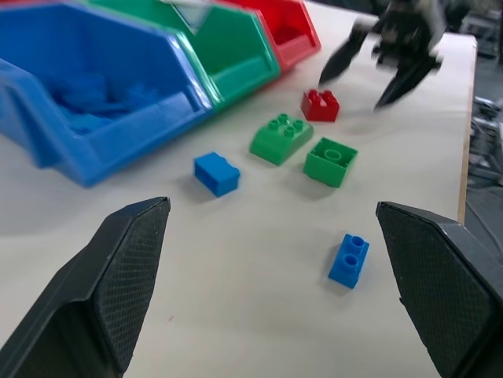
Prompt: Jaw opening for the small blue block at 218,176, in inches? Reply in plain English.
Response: The real-world width of the small blue block at 218,176 is close to 0.9 in.

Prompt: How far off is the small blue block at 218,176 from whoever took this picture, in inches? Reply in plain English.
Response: In camera coordinates, the small blue block at 218,176 has a depth of 8.6 in.

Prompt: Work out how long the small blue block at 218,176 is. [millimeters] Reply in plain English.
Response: Lengthwise, the small blue block at 218,176 comes in at around 36 mm.

